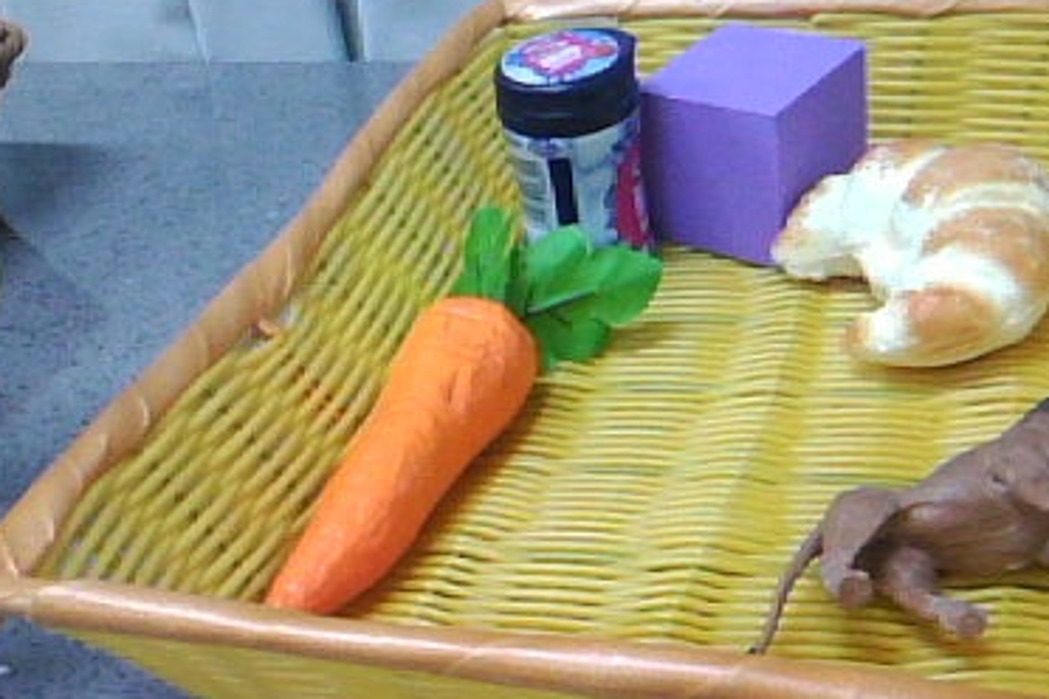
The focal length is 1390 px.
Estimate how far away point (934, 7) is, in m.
0.532
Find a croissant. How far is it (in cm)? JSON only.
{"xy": [954, 229], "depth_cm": 42.8}
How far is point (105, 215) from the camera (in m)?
0.615
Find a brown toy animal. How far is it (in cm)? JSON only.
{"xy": [1036, 497], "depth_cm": 33.3}
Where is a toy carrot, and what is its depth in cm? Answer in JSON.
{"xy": [540, 305], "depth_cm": 45.0}
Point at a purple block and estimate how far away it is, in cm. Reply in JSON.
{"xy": [759, 111], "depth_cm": 45.9}
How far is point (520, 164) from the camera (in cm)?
47.0
